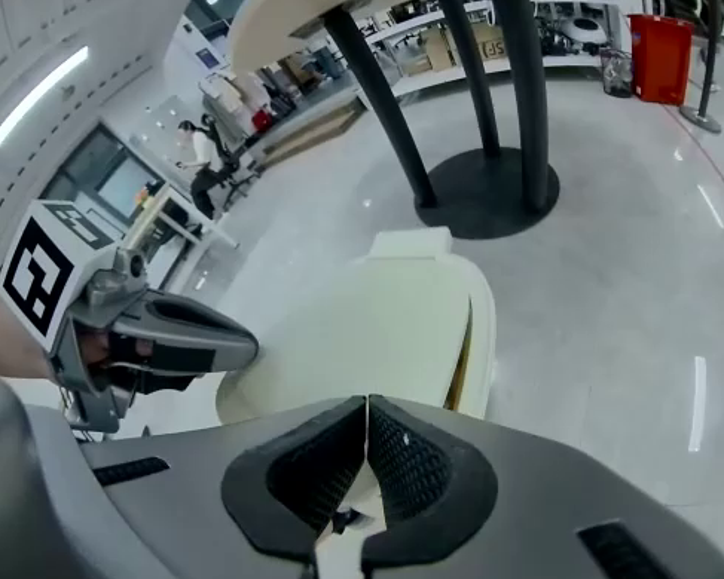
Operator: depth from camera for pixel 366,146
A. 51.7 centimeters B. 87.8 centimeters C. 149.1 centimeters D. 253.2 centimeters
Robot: C
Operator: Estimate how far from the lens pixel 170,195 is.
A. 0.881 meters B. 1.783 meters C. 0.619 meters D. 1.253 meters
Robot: D
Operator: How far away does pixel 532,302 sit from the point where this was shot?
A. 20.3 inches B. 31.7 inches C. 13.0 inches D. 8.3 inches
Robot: A
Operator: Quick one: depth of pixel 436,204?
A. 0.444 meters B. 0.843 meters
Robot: B
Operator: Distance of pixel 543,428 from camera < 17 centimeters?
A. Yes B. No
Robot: B
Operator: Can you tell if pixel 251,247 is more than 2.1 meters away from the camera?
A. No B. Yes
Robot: A
